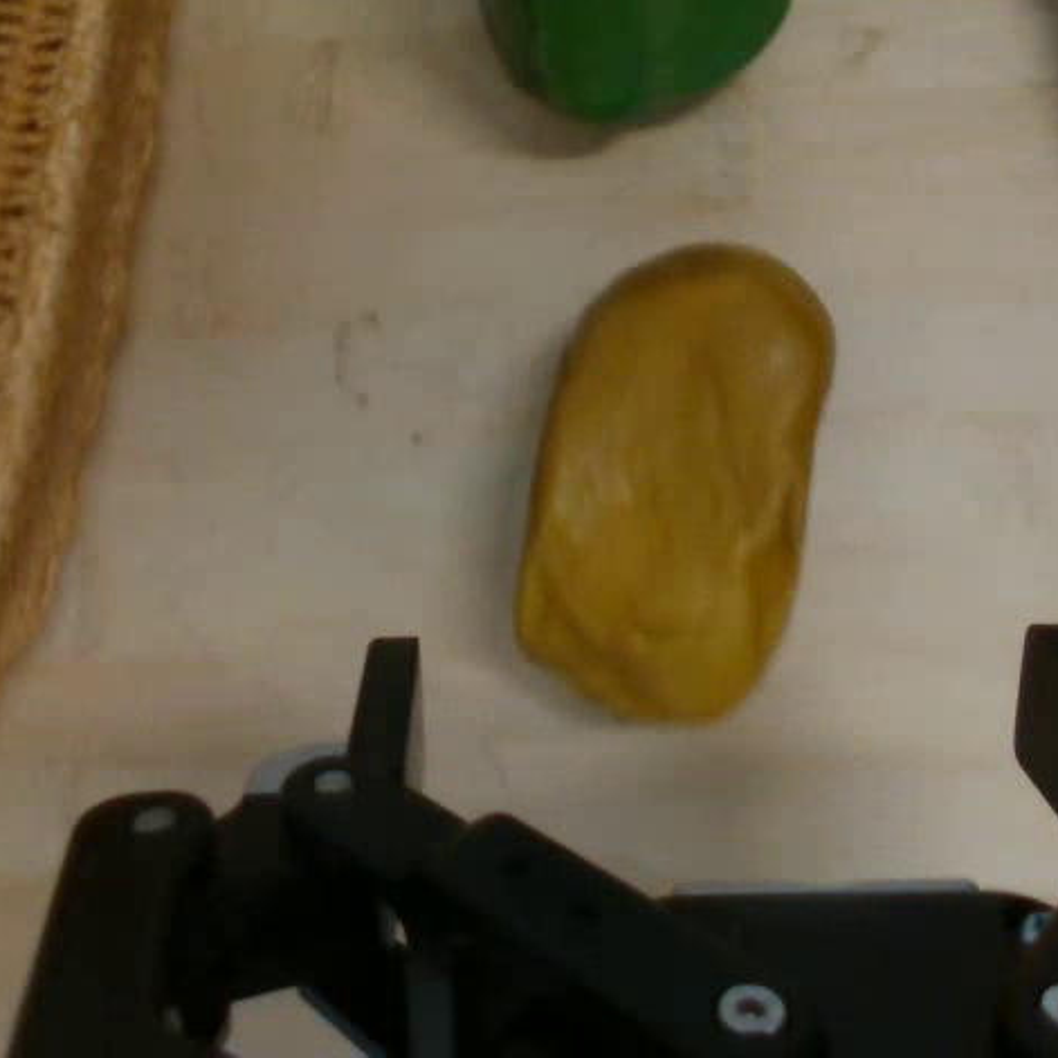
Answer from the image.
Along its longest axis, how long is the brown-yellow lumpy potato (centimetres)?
I'd put the brown-yellow lumpy potato at 9.6cm.

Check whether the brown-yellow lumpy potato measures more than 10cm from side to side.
nope

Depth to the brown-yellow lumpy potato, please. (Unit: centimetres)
Roughly 26.0cm.

